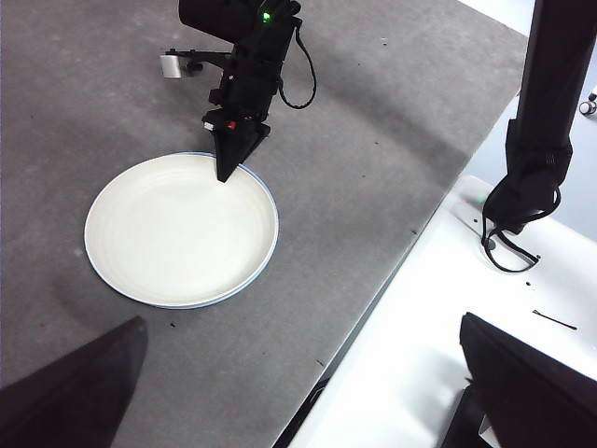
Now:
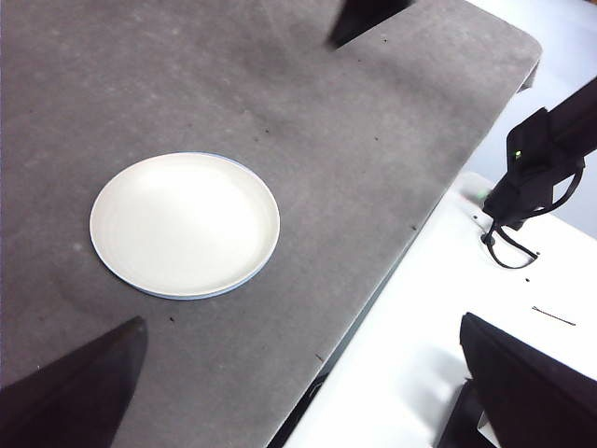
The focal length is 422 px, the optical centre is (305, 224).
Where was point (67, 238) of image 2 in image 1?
[68, 244]
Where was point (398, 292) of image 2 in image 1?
[399, 297]
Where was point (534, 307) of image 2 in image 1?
[534, 311]
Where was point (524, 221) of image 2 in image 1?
[524, 225]
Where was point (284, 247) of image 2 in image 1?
[284, 252]
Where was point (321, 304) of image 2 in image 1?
[322, 309]
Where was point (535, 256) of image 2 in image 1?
[536, 259]
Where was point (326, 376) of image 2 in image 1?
[327, 381]
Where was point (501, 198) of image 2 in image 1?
[501, 201]
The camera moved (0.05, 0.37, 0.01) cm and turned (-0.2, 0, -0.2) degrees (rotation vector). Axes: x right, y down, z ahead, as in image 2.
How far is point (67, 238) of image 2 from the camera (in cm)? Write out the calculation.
Match in image 1: (68, 244)
Lens distortion: small
Corrected for the turn = (68, 244) rotated by (0.2, 0, 0.2) degrees = (68, 242)
Shift in y = 242 - 238 = 4 px, too small to triangulate
Estimated depth: about 47.3 cm
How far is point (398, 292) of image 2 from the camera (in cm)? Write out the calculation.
Match in image 1: (399, 297)
Lens distortion: small
Corrected for the turn = (399, 297) rotated by (0.2, 0, 0.2) degrees = (399, 296)
Shift in y = 296 - 292 = 4 px, too small to triangulate
Estimated depth: about 50.9 cm
